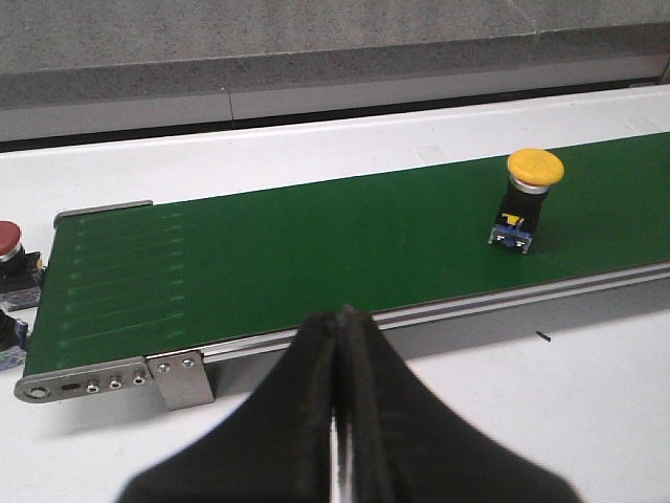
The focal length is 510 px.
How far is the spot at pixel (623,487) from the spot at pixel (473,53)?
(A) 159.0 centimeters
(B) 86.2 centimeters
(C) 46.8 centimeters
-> C
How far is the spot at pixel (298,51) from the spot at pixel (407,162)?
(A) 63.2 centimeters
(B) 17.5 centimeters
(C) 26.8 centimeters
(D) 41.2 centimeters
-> B
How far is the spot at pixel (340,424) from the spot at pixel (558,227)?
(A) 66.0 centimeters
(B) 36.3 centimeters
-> B
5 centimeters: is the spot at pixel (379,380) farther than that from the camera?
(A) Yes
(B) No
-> A
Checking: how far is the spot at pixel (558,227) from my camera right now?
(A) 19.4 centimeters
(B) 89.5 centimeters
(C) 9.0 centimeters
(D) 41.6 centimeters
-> D
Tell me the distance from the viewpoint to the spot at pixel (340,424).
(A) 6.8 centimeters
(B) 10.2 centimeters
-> B
